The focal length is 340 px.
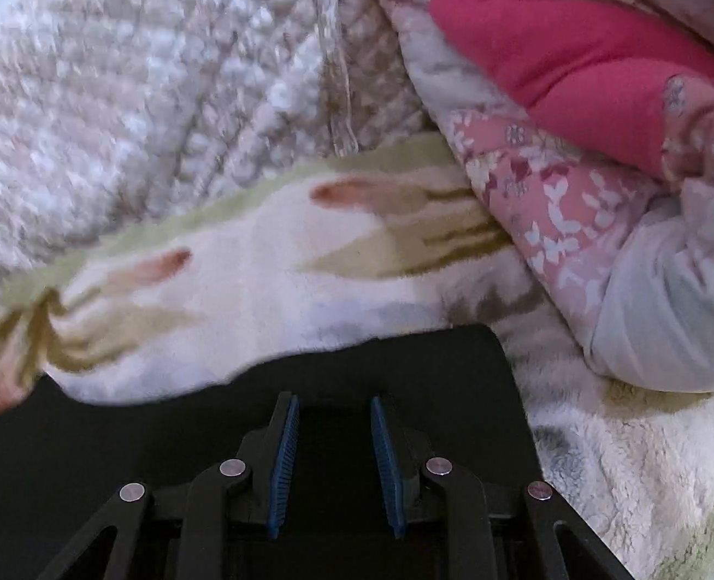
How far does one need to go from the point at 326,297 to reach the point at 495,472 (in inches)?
5.01

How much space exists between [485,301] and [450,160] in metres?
0.194

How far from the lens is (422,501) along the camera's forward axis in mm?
67

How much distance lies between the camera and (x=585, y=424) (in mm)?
123

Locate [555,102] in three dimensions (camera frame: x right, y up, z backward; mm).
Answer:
(130, 124, -166)

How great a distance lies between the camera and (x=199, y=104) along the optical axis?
0.303m

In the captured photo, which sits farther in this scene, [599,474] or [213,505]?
[599,474]

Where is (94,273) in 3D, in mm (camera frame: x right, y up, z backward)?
(-268, 23, -268)

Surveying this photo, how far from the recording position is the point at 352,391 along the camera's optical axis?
0.426 ft

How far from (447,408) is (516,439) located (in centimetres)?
3.1

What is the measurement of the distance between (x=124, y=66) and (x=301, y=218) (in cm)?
30.1

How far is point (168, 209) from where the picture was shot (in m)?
0.368

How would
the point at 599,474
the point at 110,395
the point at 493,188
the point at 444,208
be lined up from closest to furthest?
the point at 599,474, the point at 110,395, the point at 493,188, the point at 444,208

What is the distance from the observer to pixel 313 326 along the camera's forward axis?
0.176m

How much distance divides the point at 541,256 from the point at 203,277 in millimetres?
245

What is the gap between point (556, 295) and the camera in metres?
0.171

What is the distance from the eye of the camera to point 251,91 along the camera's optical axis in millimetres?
318

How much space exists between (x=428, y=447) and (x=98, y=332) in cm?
26.6

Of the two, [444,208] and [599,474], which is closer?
[599,474]

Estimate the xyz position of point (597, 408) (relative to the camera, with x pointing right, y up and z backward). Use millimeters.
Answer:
(121, -55, -127)

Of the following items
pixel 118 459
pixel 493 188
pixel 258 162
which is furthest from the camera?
pixel 258 162

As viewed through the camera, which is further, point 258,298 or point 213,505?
point 258,298

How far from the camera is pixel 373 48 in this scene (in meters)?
0.304
